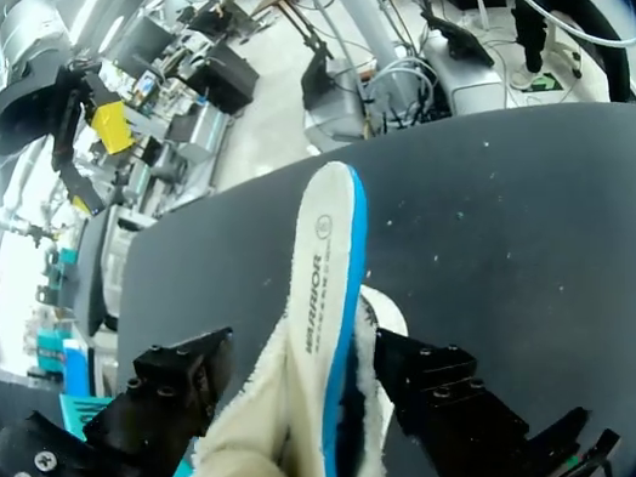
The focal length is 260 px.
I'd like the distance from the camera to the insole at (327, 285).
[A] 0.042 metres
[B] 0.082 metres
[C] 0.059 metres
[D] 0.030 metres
B
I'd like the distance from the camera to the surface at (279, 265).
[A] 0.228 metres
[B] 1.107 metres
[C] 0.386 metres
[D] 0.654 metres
A
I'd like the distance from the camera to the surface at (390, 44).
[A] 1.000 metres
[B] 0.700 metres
B
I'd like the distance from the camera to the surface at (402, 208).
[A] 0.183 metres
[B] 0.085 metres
A
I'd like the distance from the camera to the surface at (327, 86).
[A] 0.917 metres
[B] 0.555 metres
A
